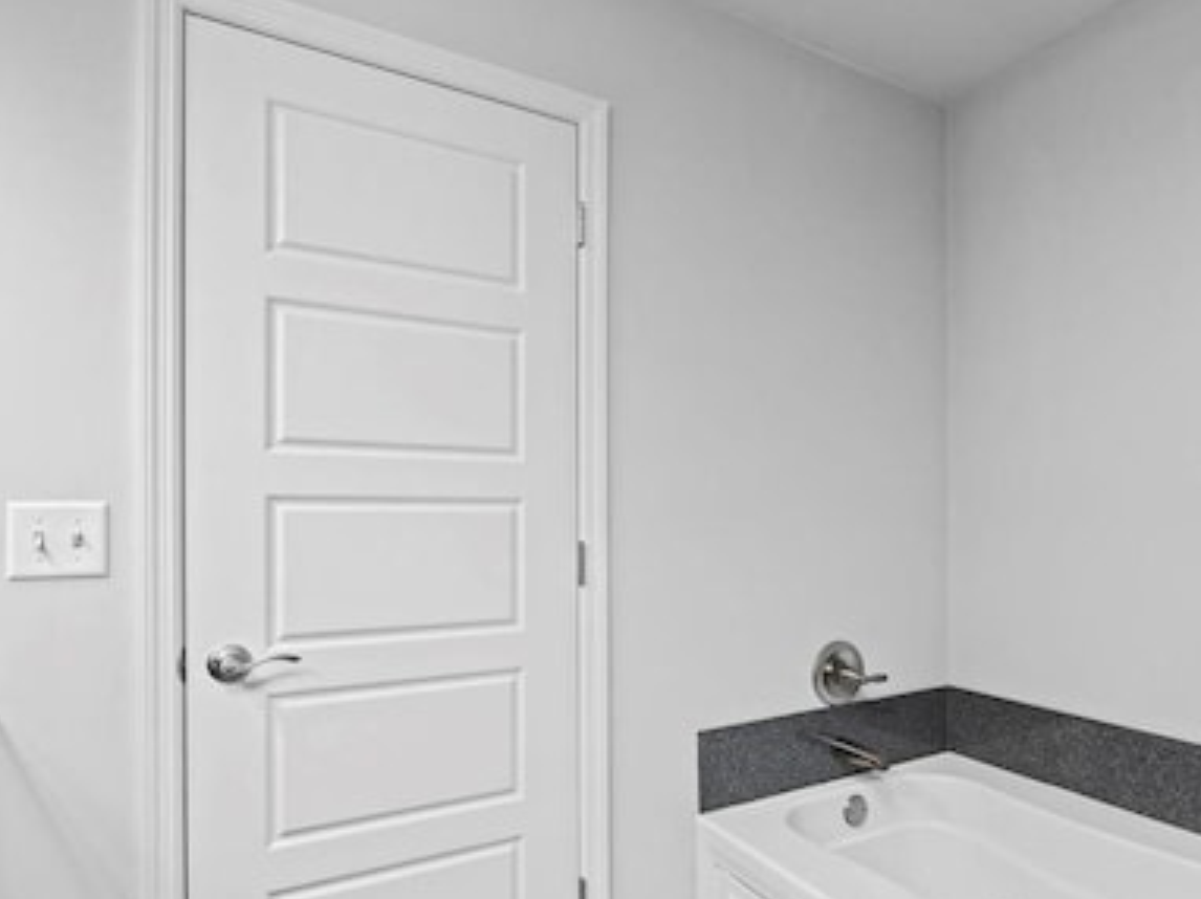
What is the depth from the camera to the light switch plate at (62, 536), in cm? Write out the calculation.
Opposite edges: (4, 540), (108, 540)
Real size across the line of sight ≈ 17.4 cm
Size in the image = 108 − 4 = 104 px
Focal length ≈ 880 px
Depth = focal length × real size / size in the image = 880 × 17.4 / 104 = 147.2 cm
